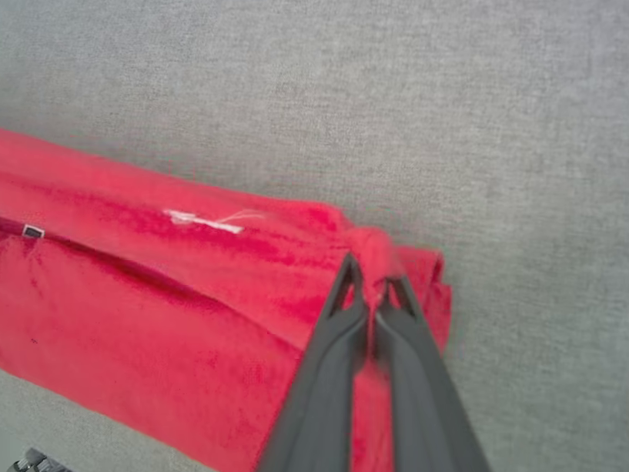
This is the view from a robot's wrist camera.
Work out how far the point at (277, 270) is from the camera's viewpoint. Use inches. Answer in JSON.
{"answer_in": 6.0}

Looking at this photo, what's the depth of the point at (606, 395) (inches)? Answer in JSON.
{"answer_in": 4.8}

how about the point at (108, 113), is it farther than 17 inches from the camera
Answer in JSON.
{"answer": false}

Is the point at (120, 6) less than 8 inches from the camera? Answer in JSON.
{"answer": false}

